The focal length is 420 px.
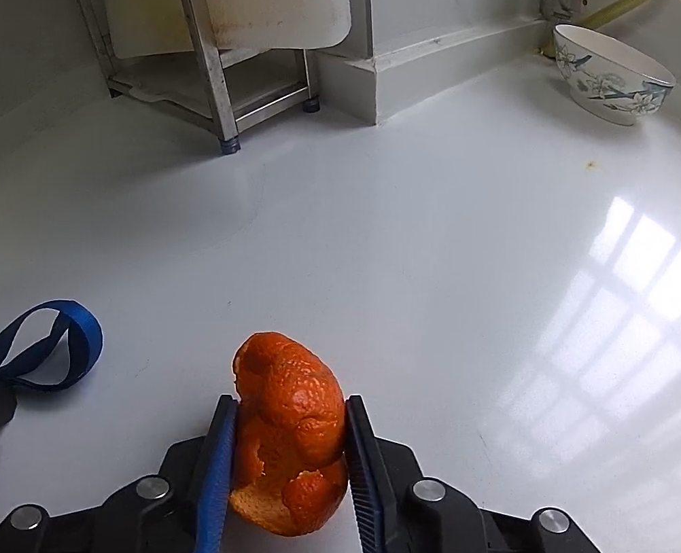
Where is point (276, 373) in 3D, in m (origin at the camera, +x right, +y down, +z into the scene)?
(-0.016, 0.025, 0.103)

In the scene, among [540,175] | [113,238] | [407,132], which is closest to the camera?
[113,238]

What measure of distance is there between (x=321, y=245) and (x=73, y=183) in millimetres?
190

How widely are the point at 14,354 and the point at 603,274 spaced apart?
0.290 meters

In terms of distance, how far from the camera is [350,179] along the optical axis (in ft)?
0.737

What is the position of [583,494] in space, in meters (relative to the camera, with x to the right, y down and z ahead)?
(0.088, 0.073, 0.114)

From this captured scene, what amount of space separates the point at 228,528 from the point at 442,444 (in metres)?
0.075

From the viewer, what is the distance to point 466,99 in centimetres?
29.3

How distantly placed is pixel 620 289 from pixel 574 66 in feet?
0.687

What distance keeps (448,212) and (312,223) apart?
0.227 feet

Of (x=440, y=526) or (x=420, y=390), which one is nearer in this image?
(x=440, y=526)

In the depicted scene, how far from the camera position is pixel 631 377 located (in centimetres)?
14.2

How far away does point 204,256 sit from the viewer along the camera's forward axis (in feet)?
0.622

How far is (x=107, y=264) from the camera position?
189mm

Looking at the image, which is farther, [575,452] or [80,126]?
[80,126]

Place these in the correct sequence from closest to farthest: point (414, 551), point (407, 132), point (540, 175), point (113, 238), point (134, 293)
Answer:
point (414, 551), point (134, 293), point (113, 238), point (540, 175), point (407, 132)

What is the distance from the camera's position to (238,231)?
20.0cm

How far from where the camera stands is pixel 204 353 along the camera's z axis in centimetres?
15.5

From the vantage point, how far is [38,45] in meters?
0.267

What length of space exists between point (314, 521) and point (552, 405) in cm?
9.9

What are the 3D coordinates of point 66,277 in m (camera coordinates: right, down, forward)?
(-0.142, -0.002, 0.185)

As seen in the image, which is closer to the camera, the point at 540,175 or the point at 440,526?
the point at 440,526

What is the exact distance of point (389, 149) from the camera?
24.4 cm
